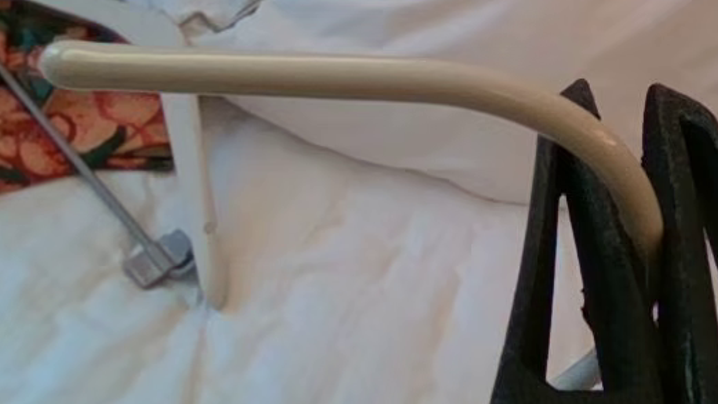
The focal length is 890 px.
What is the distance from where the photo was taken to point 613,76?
2.731ft

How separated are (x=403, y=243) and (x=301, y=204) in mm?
97

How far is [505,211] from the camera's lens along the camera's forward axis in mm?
876

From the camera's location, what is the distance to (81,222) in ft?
2.536

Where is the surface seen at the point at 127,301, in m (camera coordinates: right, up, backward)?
(-0.167, -0.073, -0.728)

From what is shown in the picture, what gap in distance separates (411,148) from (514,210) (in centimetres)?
12.6

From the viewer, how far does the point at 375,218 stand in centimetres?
83.8

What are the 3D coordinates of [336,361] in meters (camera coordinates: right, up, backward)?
(-0.014, -0.122, -0.715)

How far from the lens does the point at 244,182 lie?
0.837m

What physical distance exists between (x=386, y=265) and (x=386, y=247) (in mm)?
22

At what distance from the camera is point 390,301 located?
2.523 feet

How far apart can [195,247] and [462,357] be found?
228mm

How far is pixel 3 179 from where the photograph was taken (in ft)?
2.564

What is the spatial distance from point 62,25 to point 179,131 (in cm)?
18.2

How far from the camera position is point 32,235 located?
0.756m

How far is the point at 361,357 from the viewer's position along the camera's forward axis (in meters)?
0.721

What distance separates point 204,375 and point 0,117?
0.939 feet

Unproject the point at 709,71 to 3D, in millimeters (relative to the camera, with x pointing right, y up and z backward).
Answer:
(355, 134, -856)
